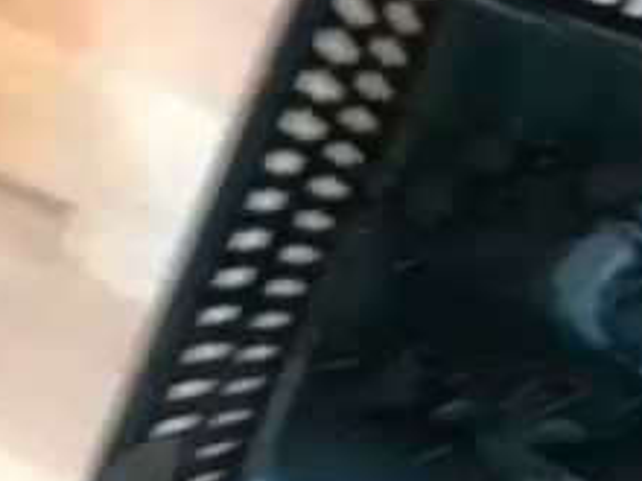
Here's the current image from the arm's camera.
please estimate depth for the spot at pixel column 39, row 409
In mm, please. A rough figure will do. Number only. -> 208
Is it more than 100 millimeters from the camera to the spot at pixel column 602, row 392? -> Yes.
How far is the spot at pixel column 234, row 243 from me, looking through this camera in mm? A rough figure will do. Number only. -> 156
Where along the depth axis is the spot at pixel column 515, row 74, counting from the camera in mm? A rough figure will do. Number only. -> 193
Estimate the distance between the camera and the spot at pixel column 62, row 120. In mm, please. A rough figure will do. Number only. -> 212
What's the camera's distance to the spot at pixel column 304, row 199 in mm? A rough figure will do. Number only. -> 173
